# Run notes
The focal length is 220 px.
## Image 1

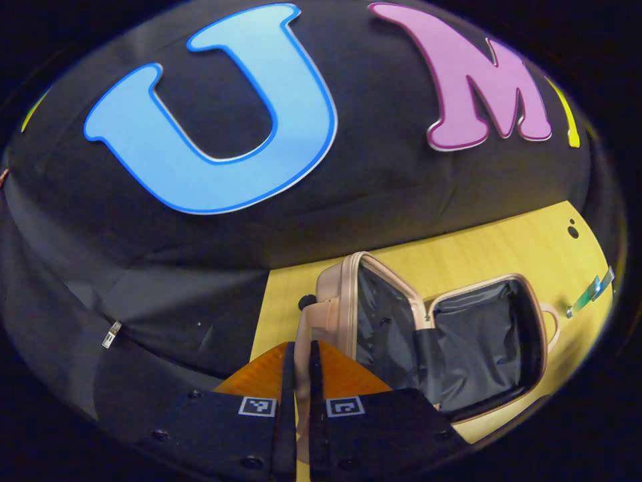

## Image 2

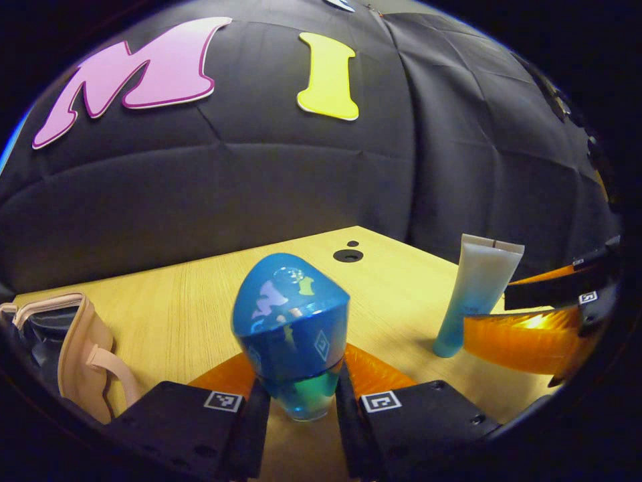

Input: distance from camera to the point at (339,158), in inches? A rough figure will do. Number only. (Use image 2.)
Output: 17
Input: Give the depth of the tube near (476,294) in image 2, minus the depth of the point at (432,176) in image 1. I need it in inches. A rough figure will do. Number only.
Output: -7
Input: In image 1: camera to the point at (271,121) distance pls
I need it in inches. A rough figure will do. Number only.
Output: 8
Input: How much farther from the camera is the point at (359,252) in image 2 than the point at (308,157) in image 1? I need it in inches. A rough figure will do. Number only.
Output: 6
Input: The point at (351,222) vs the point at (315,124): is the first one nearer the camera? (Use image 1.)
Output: no
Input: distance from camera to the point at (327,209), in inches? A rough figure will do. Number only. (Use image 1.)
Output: 14
